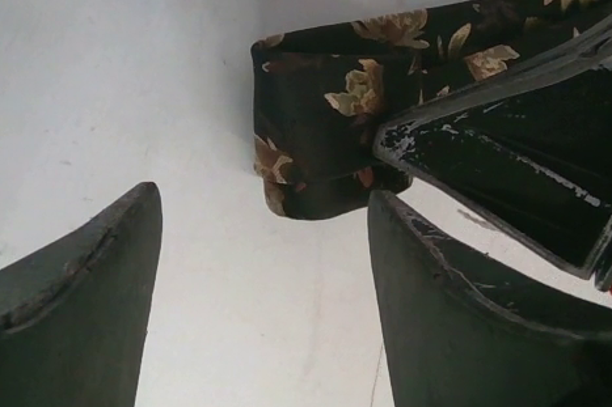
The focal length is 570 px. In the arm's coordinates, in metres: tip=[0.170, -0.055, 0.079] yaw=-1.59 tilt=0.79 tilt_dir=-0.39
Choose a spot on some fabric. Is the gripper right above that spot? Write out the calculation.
Fabric: at (344, 73)
Spot straight below the gripper: (194, 153)
Offset right in the image ≈ 0.042 m
Offset up in the image ≈ 0.032 m
Image right, in the arm's axes = (cos(yaw), sin(yaw)) = (cos(-1.59), sin(-1.59)) = (-0.019, -1.000)
Image up, in the arm's axes = (-sin(yaw), cos(yaw)) = (1.000, -0.019)
Move = offset right · image right + offset up · image up = 0.042 · (-0.019, -1.000) + 0.032 · (1.000, -0.019) = (0.031, -0.043) m
Target = tip + move = (0.170, -0.055) + (0.031, -0.043) = (0.201, -0.098) m
Length of the move = √(0.031² + (-0.043)²) = 0.053 m
Lined up (within 0.02 m)? 0.053 ≥ 0.02, so no
